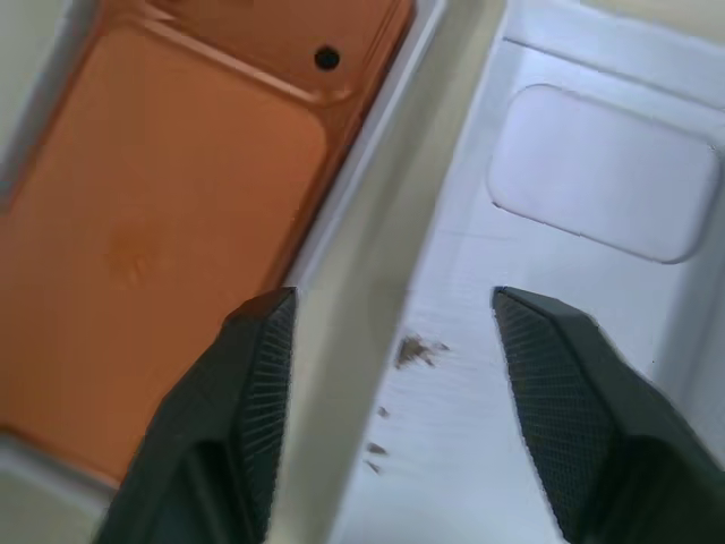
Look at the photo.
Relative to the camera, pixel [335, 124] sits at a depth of 13.1 centimetres.
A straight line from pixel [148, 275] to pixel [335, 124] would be 6.8 centimetres long.
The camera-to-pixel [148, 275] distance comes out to 12.3 centimetres.
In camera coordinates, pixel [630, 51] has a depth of 14.9 centimetres.
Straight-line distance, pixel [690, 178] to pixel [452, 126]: 8.3 centimetres.
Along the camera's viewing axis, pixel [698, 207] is 14.9 centimetres out.
